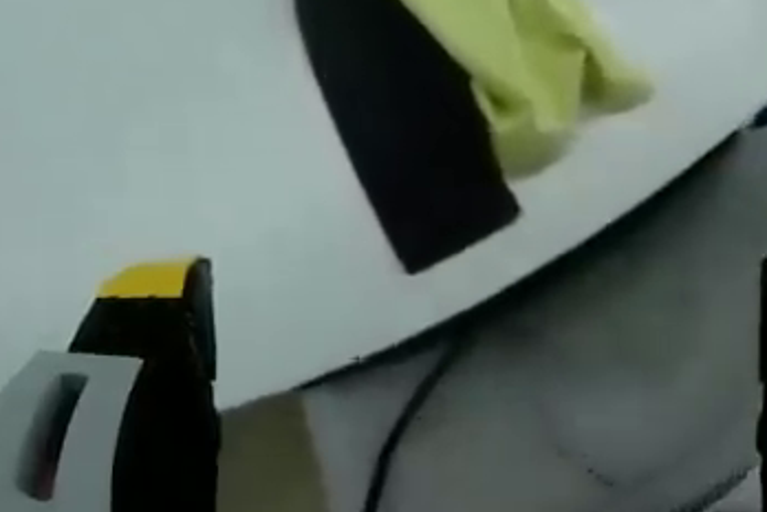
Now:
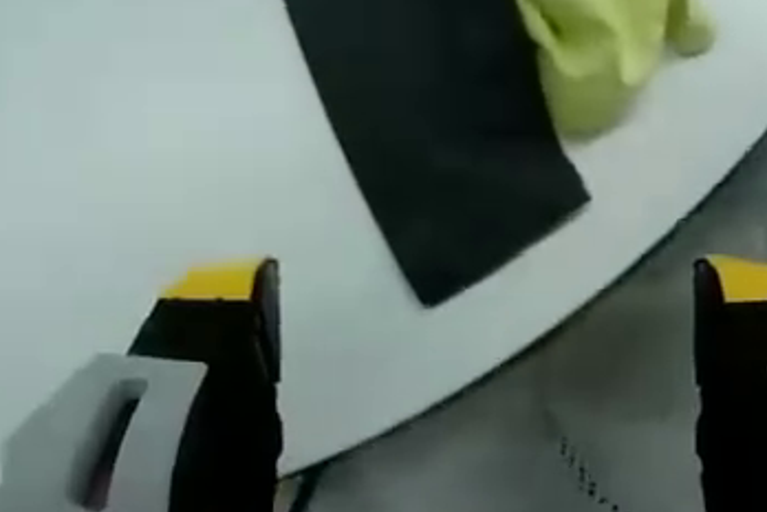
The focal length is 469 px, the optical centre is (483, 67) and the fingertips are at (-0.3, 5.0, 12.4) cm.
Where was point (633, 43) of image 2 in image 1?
[552, 108]
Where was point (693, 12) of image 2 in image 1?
[615, 78]
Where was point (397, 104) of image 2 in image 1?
[393, 154]
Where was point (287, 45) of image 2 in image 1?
[323, 118]
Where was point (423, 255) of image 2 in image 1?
[408, 244]
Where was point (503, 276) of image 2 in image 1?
[458, 261]
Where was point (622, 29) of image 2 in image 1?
[541, 101]
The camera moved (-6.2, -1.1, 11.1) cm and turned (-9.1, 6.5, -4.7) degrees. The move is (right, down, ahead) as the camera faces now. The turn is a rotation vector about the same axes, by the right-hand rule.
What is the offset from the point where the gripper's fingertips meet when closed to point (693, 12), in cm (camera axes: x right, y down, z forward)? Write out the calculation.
Same point in image 1: (615, 78)
Lens distortion: too large to triangulate
Depth by eye ~ 25.0 cm
Right of the camera ~ 12.1 cm
Down from the camera ~ -3.2 cm
Offset = (right, down, depth) - fingertips = (12.1, -3.2, 25.0) - (-0.3, 5.0, 12.4) = (12.4, -8.2, 12.6) cm
If I closed now, would that point be between the fingertips? no
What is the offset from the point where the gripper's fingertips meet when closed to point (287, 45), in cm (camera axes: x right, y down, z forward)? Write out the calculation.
Same point in image 1: (323, 118)
Lens distortion: too large to triangulate
Depth by eye ~ 18.1 cm
Right of the camera ~ -8.1 cm
Down from the camera ~ -0.9 cm
Offset = (right, down, depth) - fingertips = (-8.1, -0.9, 18.1) - (-0.3, 5.0, 12.4) = (-7.8, -5.9, 5.7) cm
If I closed now, would that point be between the fingertips? no
